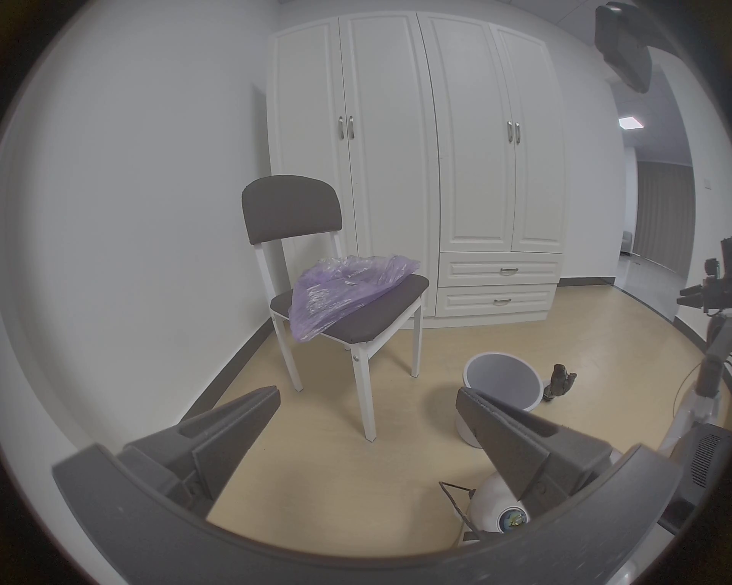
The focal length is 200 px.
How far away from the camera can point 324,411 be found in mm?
662

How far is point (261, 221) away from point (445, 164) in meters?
0.79

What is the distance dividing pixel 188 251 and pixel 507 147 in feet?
4.82

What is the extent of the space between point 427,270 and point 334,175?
63.9cm

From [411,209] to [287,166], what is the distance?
62.8 cm

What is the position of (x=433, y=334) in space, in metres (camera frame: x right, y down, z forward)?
(0.377, 0.228, 1.054)

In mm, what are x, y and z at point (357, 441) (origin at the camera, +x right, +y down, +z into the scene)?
(-26, 476, 543)

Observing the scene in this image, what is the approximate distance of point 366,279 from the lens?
0.53 m

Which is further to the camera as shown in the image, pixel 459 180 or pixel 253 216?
pixel 459 180

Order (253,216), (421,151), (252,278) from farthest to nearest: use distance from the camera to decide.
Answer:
1. (252,278)
2. (421,151)
3. (253,216)

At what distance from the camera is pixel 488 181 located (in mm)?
754

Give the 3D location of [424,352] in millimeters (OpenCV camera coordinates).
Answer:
(290, 289, 926)

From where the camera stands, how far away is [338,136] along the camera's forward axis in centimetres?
74.0

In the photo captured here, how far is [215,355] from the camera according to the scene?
73.0cm

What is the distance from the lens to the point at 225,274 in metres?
0.83

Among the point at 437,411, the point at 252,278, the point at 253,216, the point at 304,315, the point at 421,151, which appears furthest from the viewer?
the point at 252,278

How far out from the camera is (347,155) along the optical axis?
77.5 centimetres

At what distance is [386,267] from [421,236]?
1.492ft

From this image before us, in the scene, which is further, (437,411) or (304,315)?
(437,411)

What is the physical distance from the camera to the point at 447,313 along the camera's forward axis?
105.1 centimetres

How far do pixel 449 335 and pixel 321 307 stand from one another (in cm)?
86.4

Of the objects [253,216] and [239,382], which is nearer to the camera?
[253,216]

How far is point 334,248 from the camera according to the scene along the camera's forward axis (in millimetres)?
809
